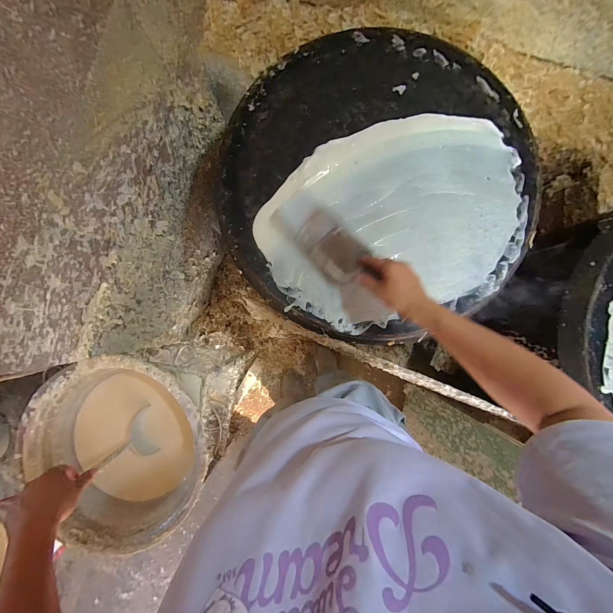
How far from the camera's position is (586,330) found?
0.542 m

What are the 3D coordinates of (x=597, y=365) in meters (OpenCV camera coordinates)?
(0.531, 0.107, 0.533)

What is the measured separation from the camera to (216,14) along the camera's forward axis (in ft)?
2.186

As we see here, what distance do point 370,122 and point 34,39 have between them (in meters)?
0.523

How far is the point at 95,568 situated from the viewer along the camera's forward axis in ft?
3.942

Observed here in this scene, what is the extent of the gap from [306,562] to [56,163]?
0.606 m

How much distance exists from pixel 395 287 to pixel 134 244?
607 millimetres

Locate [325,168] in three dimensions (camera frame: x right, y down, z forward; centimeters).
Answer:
(3.5, -26.9, 54.0)

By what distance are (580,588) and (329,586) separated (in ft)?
0.407

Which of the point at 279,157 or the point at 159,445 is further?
the point at 159,445

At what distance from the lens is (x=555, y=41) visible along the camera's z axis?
622mm

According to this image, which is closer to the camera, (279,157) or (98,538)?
(279,157)

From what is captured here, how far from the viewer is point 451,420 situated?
0.890 metres

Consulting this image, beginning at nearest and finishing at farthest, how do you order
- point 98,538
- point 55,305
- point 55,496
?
point 55,496
point 55,305
point 98,538

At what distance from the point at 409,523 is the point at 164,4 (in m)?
0.898

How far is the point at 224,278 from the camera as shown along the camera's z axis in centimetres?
120.2

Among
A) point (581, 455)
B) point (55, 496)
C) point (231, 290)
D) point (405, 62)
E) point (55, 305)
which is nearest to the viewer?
point (581, 455)

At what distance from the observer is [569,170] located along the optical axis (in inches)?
28.61

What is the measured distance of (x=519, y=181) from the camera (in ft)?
1.802

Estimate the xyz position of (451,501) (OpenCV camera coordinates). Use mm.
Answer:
(101, 136, 203)

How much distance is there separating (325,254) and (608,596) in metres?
0.449

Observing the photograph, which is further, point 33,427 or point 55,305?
point 33,427

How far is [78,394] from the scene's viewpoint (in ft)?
2.232
